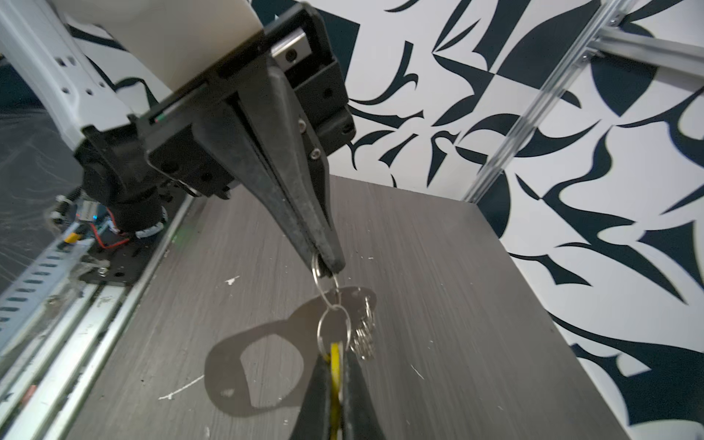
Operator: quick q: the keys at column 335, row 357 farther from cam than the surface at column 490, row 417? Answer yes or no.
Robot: no
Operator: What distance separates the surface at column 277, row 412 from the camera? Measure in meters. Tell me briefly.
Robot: The camera is 0.269 metres from the surface at column 277, row 412.
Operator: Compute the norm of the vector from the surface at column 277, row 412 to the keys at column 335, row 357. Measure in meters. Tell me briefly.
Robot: About 0.252 metres apart.
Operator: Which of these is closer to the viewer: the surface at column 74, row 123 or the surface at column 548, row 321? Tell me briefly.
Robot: The surface at column 74, row 123, by the look of it.
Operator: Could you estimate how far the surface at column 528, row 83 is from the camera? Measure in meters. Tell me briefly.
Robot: Roughly 0.614 metres.
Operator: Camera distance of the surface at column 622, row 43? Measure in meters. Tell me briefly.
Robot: 0.494 metres, roughly.
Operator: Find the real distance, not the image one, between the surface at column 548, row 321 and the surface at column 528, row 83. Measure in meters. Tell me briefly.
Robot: Straight line: 0.500 metres.
